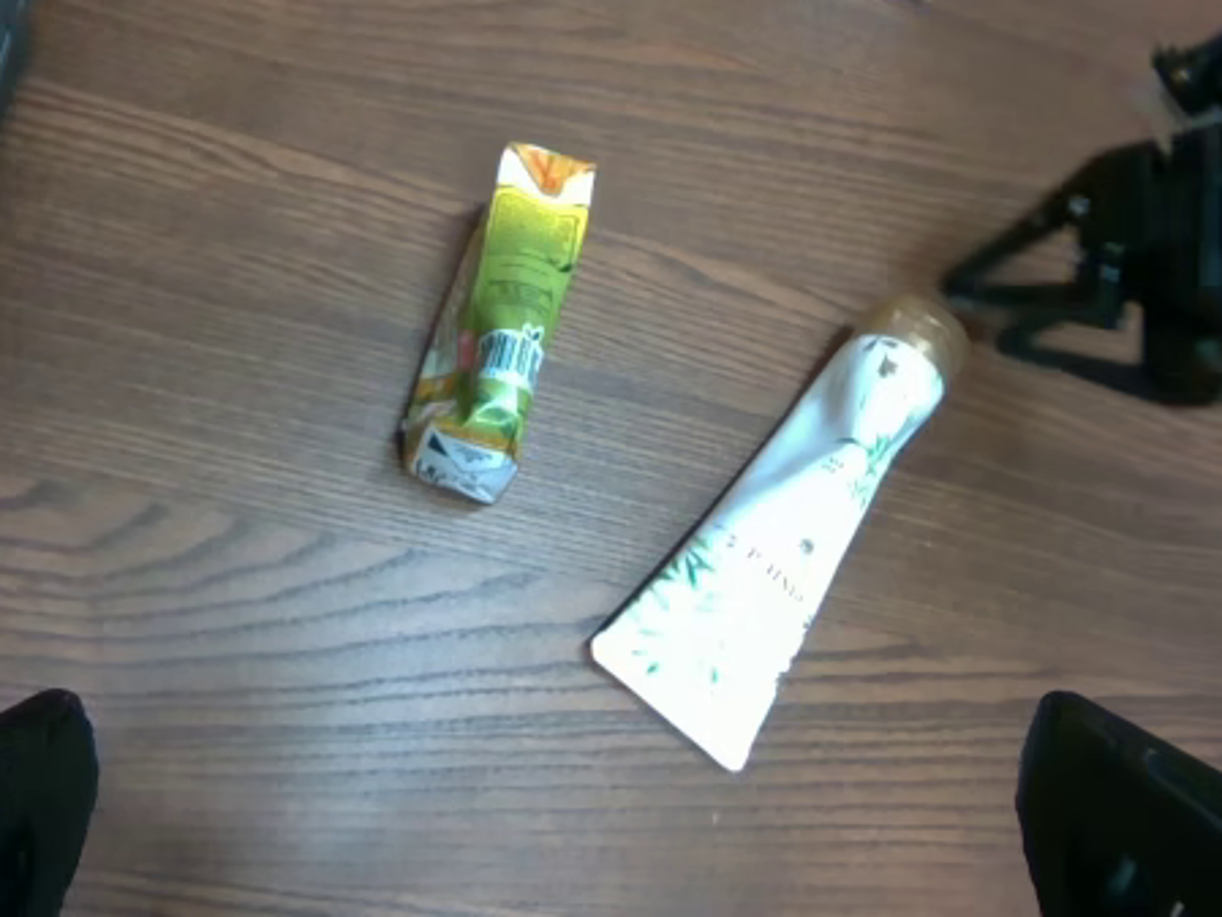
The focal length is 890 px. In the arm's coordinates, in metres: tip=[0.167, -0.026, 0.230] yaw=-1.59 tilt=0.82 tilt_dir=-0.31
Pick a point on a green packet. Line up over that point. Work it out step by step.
Green packet: pixel (464, 428)
Going straight down, the gripper lands at: (340, 727)
Offset right in the picture ~ 0.030 m
Offset up in the picture ~ 0.100 m
Picture right, in the arm's axes = (cos(yaw), sin(yaw)) = (cos(-1.59), sin(-1.59)) = (-0.019, -1.000)
Picture up, in the arm's axes = (-sin(yaw), cos(yaw)) = (1.000, -0.019)
Move = offset right * picture right + offset up * picture up = 0.030 * (-0.019, -1.000) + 0.100 * (1.000, -0.019) = (0.099, -0.032) m
New position = tip + move = (0.167, -0.026) + (0.099, -0.032) = (0.266, -0.058) m
Distance to move = sqrt(0.099**2 + (-0.032)**2) = 0.104 m
Already lined up (within 0.02 m)? 0.104 >= 0.02, so no
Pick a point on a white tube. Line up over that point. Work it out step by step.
White tube: pixel (698, 643)
Going straight down, the gripper lands at: (340, 727)
Offset right in the picture ~ 0.135 m
Offset up in the picture ~ 0.033 m
Picture right, in the arm's axes = (cos(yaw), sin(yaw)) = (cos(-1.59), sin(-1.59)) = (-0.019, -1.000)
Picture up, in the arm's axes = (-sin(yaw), cos(yaw)) = (1.000, -0.019)
Move = offset right * picture right + offset up * picture up = 0.135 * (-0.019, -1.000) + 0.033 * (1.000, -0.019) = (0.030, -0.136) m
New position = tip + move = (0.167, -0.026) + (0.030, -0.136) = (0.197, -0.162) m
Distance to move = sqrt(0.030**2 + (-0.136)**2) = 0.139 m
Already lined up (within 0.02 m)? 0.139 >= 0.02, so no
